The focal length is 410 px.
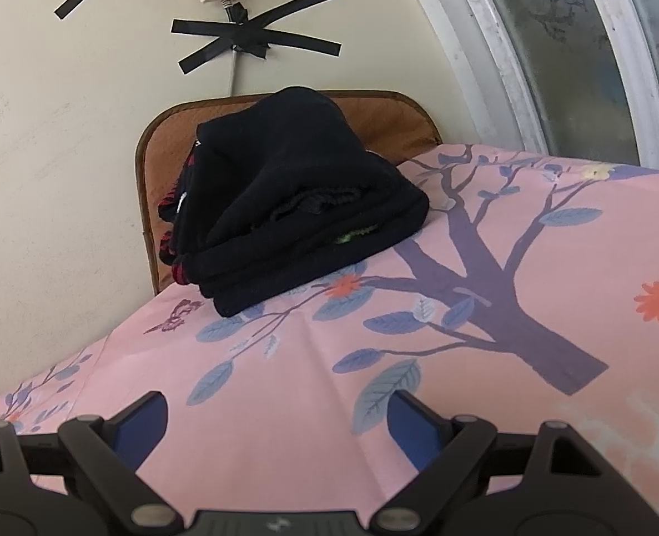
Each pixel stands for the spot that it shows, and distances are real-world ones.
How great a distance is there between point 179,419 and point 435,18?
21.68 inches

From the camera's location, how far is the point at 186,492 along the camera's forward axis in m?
0.17

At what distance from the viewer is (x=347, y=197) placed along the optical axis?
0.28m

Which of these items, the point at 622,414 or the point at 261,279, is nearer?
the point at 622,414

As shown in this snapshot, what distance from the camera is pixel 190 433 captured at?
212 millimetres

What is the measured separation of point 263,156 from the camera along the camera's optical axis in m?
0.34

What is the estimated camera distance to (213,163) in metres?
0.34

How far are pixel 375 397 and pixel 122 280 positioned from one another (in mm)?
399

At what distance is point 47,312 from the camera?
0.44 meters

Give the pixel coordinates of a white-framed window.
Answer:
(563, 42)

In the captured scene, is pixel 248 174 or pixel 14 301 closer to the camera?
pixel 248 174

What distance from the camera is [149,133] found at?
0.42 meters

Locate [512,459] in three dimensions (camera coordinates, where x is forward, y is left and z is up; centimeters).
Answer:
(8.2, -4.4, -4.3)

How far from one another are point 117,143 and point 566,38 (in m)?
0.53

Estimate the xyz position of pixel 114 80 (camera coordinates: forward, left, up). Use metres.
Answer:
(0.402, 0.242, 0.225)

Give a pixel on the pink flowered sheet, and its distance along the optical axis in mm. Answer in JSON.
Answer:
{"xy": [479, 397], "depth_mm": 155}

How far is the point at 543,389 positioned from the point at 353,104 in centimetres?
41.9

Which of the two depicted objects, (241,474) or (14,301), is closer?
(241,474)

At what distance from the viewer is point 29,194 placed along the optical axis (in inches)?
15.78
